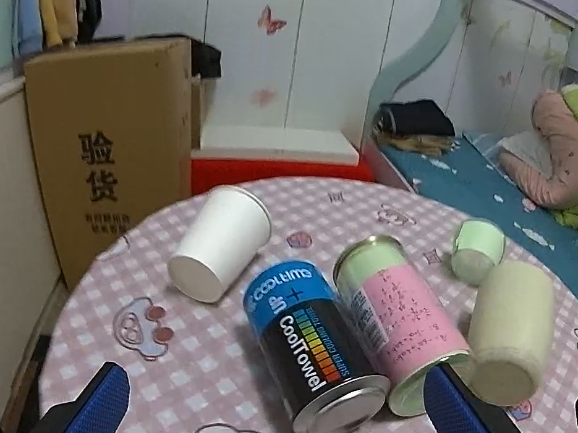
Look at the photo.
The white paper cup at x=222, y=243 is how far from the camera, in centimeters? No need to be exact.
About 31 centimeters
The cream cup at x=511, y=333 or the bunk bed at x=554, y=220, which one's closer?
The cream cup
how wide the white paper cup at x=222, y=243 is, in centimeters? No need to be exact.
About 6 centimeters
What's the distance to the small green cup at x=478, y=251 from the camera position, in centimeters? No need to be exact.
About 34 centimeters
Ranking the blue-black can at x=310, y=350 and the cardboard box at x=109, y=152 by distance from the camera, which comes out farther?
The cardboard box
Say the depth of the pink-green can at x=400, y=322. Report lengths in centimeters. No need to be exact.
About 24 centimeters
